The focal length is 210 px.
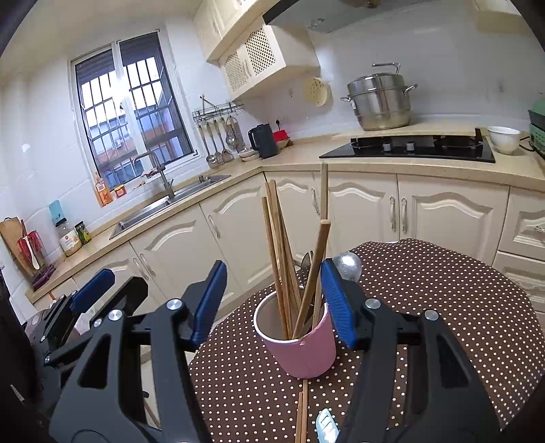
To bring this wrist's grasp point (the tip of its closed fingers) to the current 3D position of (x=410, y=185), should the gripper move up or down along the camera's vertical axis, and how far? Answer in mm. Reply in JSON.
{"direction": "up", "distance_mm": 117}

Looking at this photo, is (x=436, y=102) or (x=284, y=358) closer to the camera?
(x=284, y=358)

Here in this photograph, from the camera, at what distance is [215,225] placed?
110.6cm

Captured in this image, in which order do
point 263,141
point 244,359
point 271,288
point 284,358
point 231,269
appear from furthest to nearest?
point 263,141 > point 231,269 > point 271,288 > point 244,359 > point 284,358

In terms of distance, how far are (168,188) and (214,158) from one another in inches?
18.16

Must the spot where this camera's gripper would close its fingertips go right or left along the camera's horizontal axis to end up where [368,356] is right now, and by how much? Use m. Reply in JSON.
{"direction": "right", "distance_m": 0.030}

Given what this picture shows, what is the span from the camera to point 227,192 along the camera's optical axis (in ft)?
3.705

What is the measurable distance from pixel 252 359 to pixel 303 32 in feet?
5.312

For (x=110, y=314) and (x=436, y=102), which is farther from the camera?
(x=436, y=102)

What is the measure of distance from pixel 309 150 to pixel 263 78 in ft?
1.941

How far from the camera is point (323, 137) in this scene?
1456 mm

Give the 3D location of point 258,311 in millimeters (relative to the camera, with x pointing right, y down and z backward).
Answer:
(-17, 113, -216)

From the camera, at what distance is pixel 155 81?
1.315 meters

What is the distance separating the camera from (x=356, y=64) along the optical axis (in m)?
0.965

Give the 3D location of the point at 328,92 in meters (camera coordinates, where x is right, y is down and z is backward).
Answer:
(0.363, -0.788, -1.214)

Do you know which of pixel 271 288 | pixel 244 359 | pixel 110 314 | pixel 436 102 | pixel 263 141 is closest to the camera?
pixel 110 314

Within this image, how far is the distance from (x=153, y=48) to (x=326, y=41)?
4.748 feet

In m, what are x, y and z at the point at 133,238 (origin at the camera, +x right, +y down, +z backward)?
(-0.687, 0.136, -0.861)

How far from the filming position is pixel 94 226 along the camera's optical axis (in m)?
1.115

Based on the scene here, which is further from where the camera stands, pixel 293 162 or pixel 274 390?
pixel 293 162

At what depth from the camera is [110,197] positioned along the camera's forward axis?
1200 mm

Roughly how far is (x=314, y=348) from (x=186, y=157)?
5.396ft

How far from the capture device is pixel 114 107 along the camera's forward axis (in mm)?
1163

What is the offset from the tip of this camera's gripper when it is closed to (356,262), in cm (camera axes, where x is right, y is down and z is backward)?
(7.8, 1.3, -5.8)

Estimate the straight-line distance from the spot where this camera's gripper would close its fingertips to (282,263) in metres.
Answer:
0.106

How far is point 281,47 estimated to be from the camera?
3.157 ft

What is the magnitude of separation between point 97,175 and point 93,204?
226 millimetres
